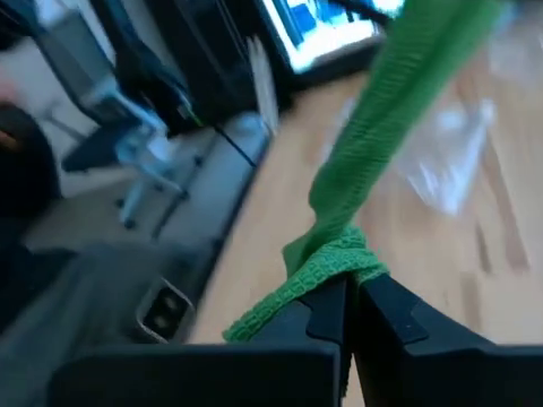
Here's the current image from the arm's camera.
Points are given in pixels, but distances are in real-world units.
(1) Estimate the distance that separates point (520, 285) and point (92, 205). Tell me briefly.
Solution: As the crow flies, point (520, 285) to point (92, 205) is 312 centimetres.
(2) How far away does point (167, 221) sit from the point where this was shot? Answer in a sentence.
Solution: From the viewpoint of this photo, point (167, 221) is 215 centimetres away.
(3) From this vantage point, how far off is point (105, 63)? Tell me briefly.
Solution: Judging by eye, point (105, 63) is 223 centimetres from the camera.
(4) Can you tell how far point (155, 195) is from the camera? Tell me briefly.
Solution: The camera depth at point (155, 195) is 250 centimetres.
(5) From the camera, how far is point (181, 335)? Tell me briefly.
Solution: From the lens, point (181, 335) is about 33 centimetres away.
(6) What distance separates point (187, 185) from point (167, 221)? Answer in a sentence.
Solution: A string stretched from point (187, 185) to point (167, 221) would measure 31 centimetres.
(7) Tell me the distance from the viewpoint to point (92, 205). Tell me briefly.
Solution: In camera coordinates, point (92, 205) has a depth of 294 centimetres.
